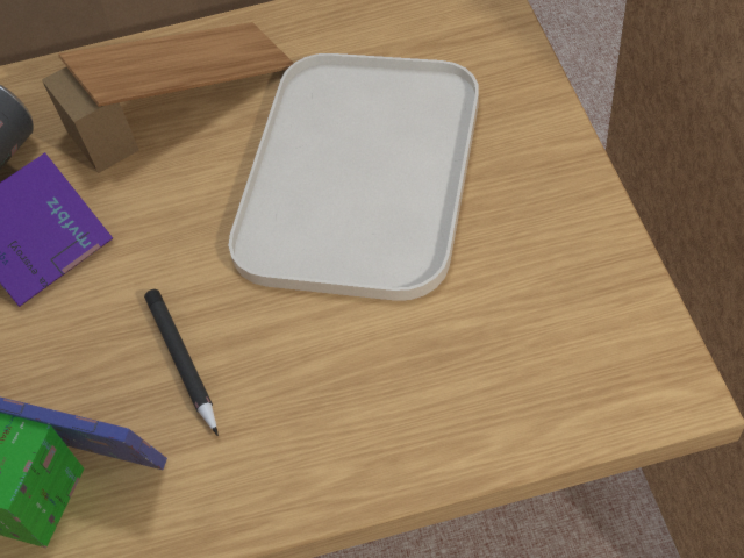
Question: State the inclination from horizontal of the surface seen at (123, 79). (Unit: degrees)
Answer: ~22 degrees

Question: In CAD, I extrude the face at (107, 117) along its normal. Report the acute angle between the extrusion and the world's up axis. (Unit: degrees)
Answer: ~90 degrees

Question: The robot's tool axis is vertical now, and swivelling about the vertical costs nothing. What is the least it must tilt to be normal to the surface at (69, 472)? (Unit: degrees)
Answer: ~90 degrees

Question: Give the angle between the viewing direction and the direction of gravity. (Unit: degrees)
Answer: ~35 degrees

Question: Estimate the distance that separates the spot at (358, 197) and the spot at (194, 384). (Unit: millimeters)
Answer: ~206 millimetres

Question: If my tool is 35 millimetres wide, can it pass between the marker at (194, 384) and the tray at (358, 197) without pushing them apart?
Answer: Yes

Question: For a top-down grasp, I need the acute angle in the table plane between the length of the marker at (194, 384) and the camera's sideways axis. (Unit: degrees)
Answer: ~63 degrees

